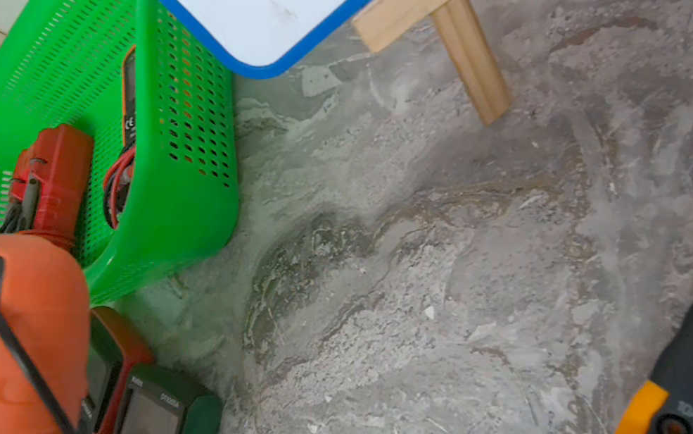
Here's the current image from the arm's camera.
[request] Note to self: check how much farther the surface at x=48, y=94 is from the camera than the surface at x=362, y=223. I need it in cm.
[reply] 22.3
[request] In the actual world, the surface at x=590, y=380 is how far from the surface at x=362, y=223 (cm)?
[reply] 13.7
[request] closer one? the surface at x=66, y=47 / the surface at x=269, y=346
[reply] surface at x=269, y=346
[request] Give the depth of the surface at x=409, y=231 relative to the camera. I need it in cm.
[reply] 25.5
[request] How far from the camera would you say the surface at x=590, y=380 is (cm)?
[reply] 18.9
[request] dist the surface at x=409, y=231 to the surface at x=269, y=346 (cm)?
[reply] 11.9
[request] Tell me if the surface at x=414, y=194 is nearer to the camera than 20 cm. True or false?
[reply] false
